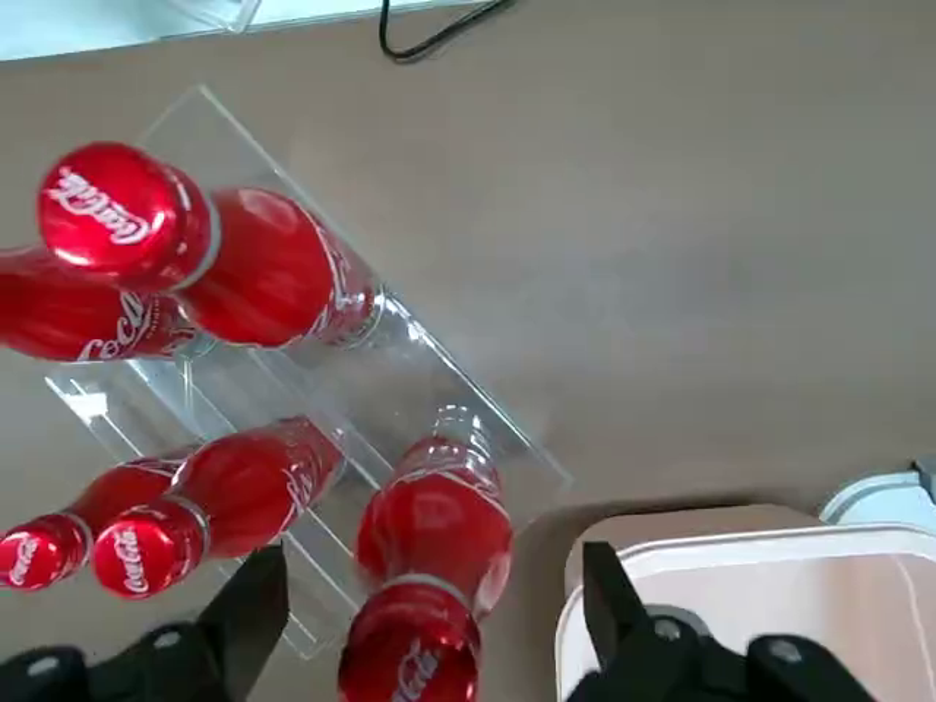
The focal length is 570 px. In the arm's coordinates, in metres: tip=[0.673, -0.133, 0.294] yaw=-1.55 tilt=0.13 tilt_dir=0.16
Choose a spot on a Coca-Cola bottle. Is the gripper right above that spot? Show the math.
Coca-Cola bottle: at (424, 585)
Going straight down, the gripper lands at: (438, 551)
Gap right in the image ≈ -0.001 m
Gap up in the image ≈ 0.005 m (measured in the arm's xy plane; from this camera angle, the point appears below the landing spot)
Image right, in the arm's axes = (cos(yaw), sin(yaw)) = (cos(-1.55), sin(-1.55)) = (0.021, -1.000)
Image up, in the arm's axes = (-sin(yaw), cos(yaw)) = (1.000, 0.021)
Move = gap right × image right + gap up × image up = -0.001 × (0.021, -1.000) + 0.005 × (1.000, 0.021) = (0.005, 0.001) m
Target = tip + move = (0.673, -0.133) + (0.005, 0.001) = (0.678, -0.132) m
Length of the move = √(0.005² + 0.001²) = 0.005 m
Lined up (within 0.02 m)? 0.005 < 0.02, so yes
